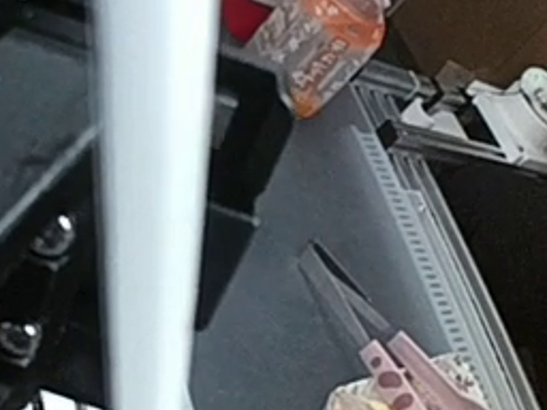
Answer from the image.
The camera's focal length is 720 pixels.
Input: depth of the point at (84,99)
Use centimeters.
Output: 8.7 cm.
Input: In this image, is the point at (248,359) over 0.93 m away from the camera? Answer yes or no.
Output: No.
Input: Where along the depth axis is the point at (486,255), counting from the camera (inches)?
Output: 34.7 in.
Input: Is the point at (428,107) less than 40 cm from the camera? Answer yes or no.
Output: No.
